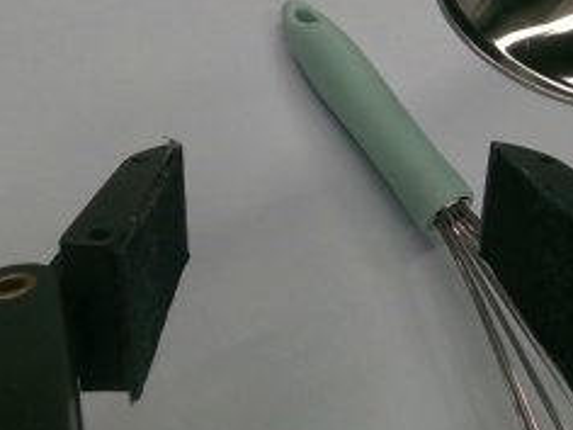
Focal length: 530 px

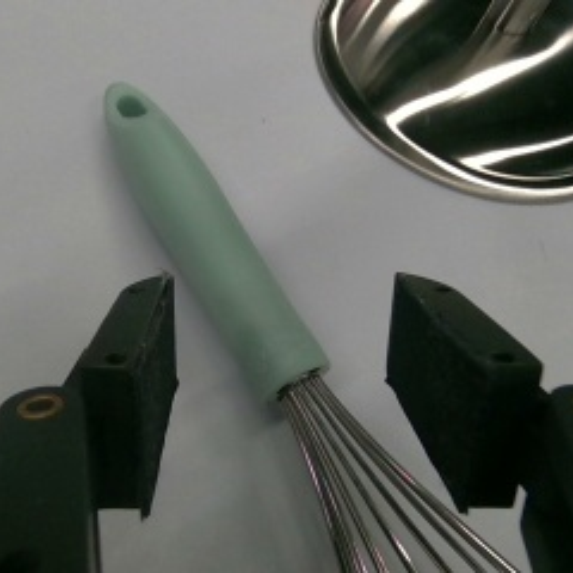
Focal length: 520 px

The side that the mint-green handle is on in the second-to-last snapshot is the right.
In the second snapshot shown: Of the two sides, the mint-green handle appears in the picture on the left.
